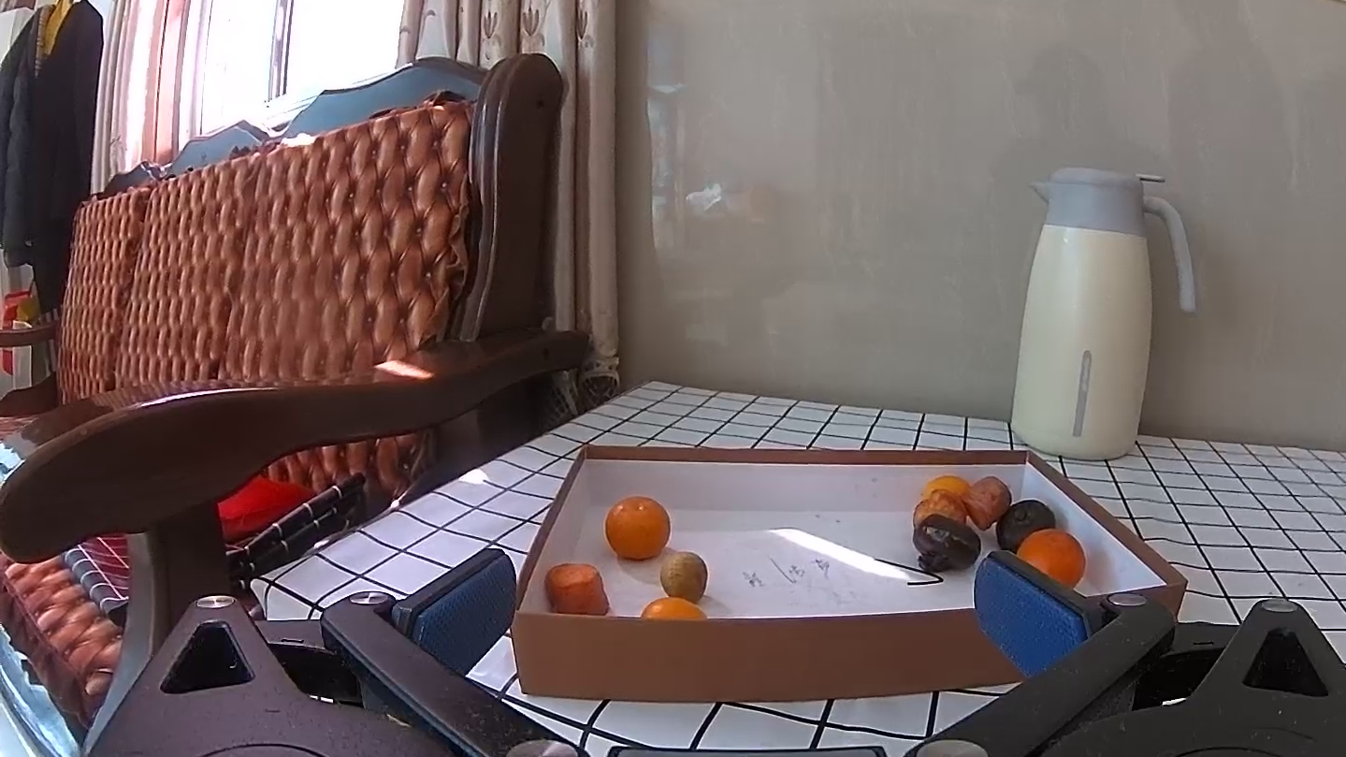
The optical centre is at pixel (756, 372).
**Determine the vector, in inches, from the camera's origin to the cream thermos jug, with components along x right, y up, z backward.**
12.1, 2.8, -22.9

